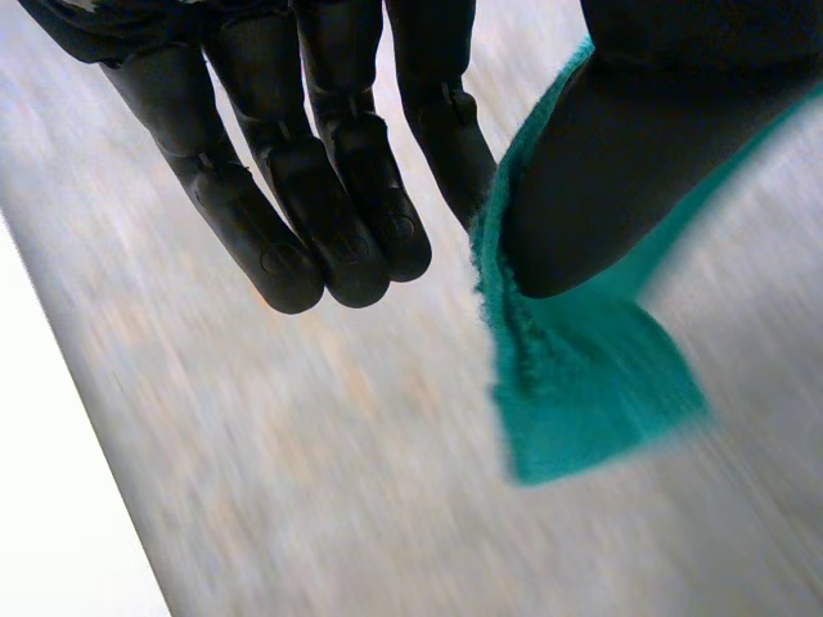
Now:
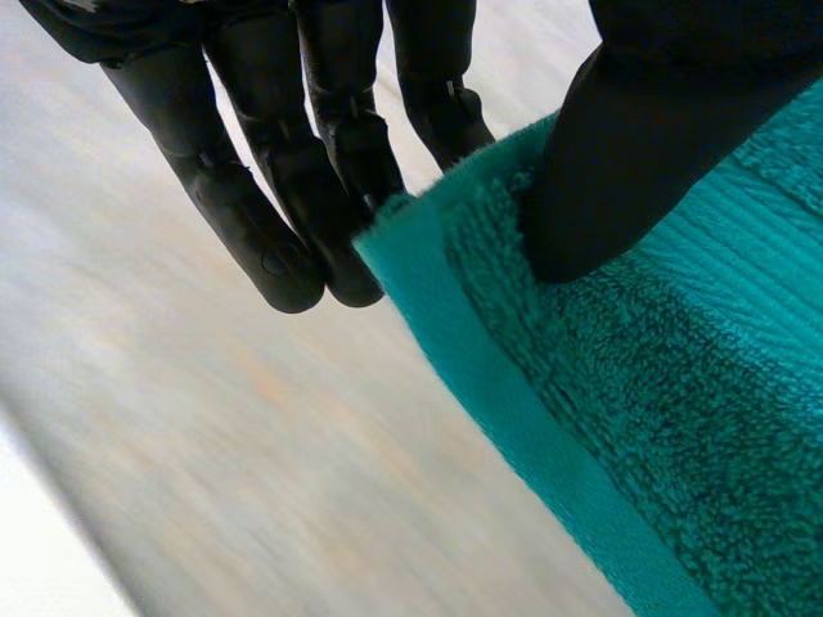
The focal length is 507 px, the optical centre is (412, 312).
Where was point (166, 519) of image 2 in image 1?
[140, 380]
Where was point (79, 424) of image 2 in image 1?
[79, 278]
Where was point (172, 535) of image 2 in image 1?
[143, 394]
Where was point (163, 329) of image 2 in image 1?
[173, 211]
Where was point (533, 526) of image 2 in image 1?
[461, 464]
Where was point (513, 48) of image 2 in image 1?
[566, 20]
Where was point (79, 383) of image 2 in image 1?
[86, 241]
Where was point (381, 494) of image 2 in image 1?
[334, 404]
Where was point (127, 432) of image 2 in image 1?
[122, 296]
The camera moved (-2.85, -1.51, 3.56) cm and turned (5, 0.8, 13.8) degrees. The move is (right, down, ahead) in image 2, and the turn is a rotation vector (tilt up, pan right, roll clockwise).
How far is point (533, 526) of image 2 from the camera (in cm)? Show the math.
In image 1: (461, 464)
Lens distortion: small
With the camera's turn undone = (461, 464) rotated by (-5, -0.8, -13.8) degrees = (496, 497)
Parallax in x = 496 - 533 = -37 px
Pixels from centre = 496 - 412 = 84 px
Depth = (focal length * move right - pixels from centre * move ahead) / parallax = (507 * (-2.85) - 84 * 3.56) / (-37) = (-1444.95 - 299.04) / (-37) = -1743.99 / (-37) = 47.1 cm
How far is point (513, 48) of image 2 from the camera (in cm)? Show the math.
In image 1: (566, 20)
Lens distortion: small
With the camera's turn undone = (566, 20) rotated by (-5, -0.8, -13.8) degrees = (486, 51)
Parallax in x = 486 - 513 = -27 px
Pixels from centre = 486 - 412 = 74 px
Depth = (focal length * move right - pixels from centre * move ahead) / parallax = (507 * (-2.85) - 74 * 3.56) / (-27) = (-1444.95 - 263.44) / (-27) = -1708.39 / (-27) = 63.3 cm
